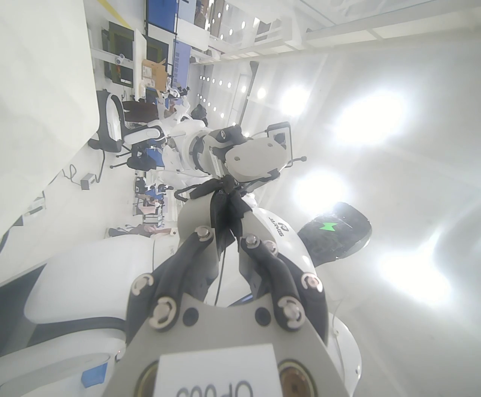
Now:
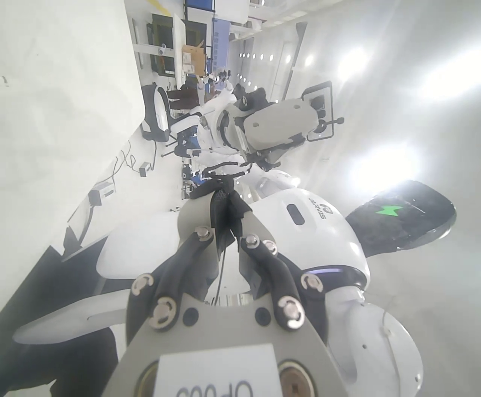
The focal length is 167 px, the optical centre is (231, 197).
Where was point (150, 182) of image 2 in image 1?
[94, 196]
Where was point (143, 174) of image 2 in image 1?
[86, 187]
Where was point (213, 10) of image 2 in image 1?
[175, 33]
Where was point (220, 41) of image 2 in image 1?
[180, 61]
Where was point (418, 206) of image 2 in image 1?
[347, 222]
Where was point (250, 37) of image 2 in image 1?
[210, 63]
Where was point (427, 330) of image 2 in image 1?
[358, 325]
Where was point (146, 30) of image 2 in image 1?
[101, 36]
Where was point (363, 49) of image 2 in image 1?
[302, 92]
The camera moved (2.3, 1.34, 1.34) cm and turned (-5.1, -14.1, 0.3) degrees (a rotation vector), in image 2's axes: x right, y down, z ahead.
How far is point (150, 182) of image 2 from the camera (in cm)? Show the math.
In image 1: (94, 196)
Lens distortion: small
With the camera's turn undone = (94, 196) rotated by (5.1, 14.1, -0.3) degrees = (152, 183)
Parallax in x = 152 − 150 = 2 px, too small to triangulate
Depth by eye ≈ 270.9 cm
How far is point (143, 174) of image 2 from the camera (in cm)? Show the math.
In image 1: (86, 187)
Lens distortion: small
With the camera's turn undone = (86, 187) rotated by (5.1, 14.1, -0.3) degrees = (146, 175)
Parallax in x = 146 − 143 = 3 px, too small to triangulate
Depth by eye ≈ 233.0 cm
